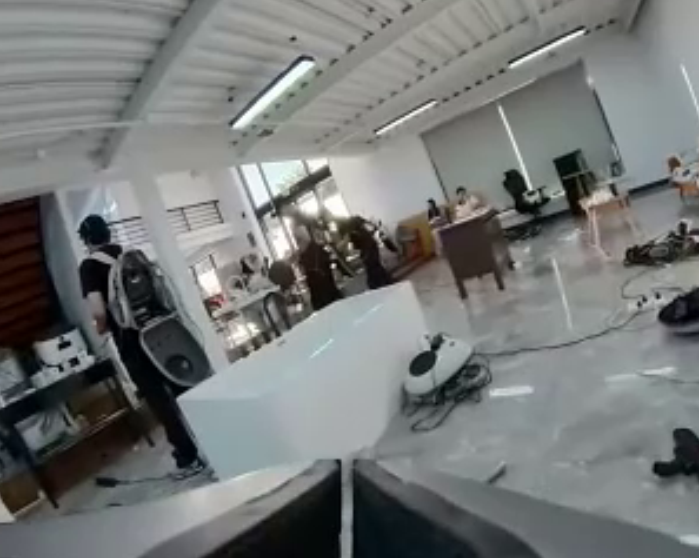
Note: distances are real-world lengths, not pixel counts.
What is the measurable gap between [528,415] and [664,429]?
0.57 m

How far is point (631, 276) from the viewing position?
226.3 cm

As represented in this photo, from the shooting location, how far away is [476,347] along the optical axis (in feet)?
7.65

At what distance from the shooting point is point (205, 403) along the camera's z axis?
151.2cm

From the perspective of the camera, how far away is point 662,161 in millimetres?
4235

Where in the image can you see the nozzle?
[688,462]

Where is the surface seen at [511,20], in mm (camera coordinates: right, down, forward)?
(2141, -3423, 3880)

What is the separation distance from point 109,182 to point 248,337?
2435mm

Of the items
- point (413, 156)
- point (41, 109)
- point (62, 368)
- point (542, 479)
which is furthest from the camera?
point (413, 156)

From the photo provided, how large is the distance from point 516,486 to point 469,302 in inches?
97.85

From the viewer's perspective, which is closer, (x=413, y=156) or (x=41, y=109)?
(x=41, y=109)

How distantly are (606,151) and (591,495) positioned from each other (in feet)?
18.11

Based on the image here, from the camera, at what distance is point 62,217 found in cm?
309.7

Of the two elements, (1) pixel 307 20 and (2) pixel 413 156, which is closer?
(1) pixel 307 20

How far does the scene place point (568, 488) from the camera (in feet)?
3.10

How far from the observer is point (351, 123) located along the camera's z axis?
17.244ft

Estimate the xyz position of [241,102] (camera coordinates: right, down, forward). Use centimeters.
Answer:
(-123.7, -203.0, 376.0)

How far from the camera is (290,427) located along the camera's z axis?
4.300 ft
